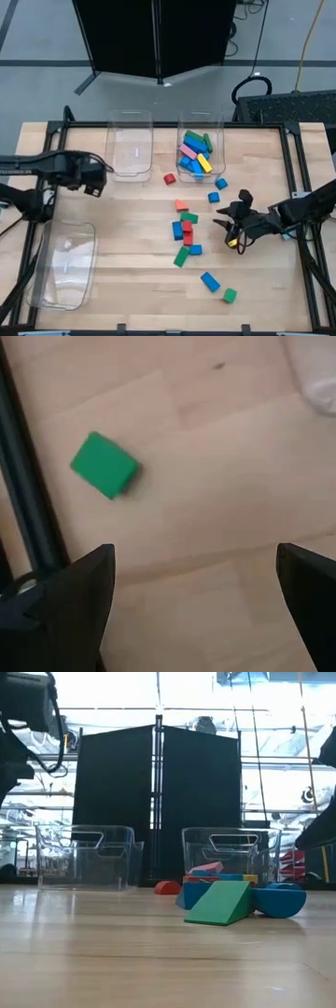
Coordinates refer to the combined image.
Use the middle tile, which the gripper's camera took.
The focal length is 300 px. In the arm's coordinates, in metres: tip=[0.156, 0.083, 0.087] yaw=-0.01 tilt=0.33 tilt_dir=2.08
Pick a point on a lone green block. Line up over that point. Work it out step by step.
Lone green block: at (104, 466)
Going straight down, the gripper lands at: (204, 525)
Offset right in the image ≈ -0.066 m
Offset up in the image ≈ 0.040 m
Image right, in the arm's axes = (cos(yaw), sin(yaw)) = (cos(-0.01), sin(-0.01)) = (1.000, -0.010)
Image up, in the arm's axes = (-sin(yaw), cos(yaw)) = (0.010, 1.000)
Move = offset right × image right + offset up × image up = -0.066 × (1.000, -0.010) + 0.040 × (0.010, 1.000) = (-0.066, 0.041) m
New position = tip + move = (0.156, 0.083) + (-0.066, 0.041) = (0.090, 0.124) m
Distance to move = √((-0.066)² + 0.041²) = 0.078 m
Lined up before the move (within 0.02 m)? 0.078 ≥ 0.02, so no
